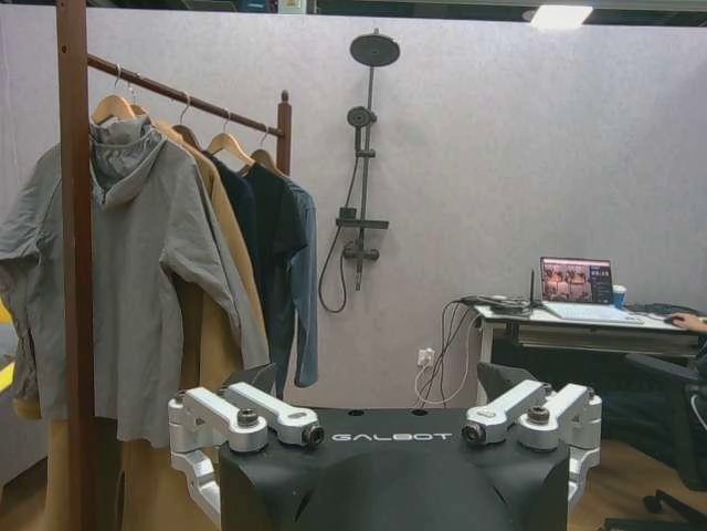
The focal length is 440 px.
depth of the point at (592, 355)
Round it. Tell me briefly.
That's 2.1 meters.
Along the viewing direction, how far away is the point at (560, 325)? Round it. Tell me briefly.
Around 1.9 meters.
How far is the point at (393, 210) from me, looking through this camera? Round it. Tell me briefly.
Its depth is about 2.4 meters.
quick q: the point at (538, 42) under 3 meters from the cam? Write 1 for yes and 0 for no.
1
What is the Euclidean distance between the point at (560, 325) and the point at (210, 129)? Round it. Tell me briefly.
Roughly 2.0 meters.
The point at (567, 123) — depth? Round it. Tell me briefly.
I'd say 2.3 meters.
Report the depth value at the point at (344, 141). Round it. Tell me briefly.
The depth is 2.4 meters.
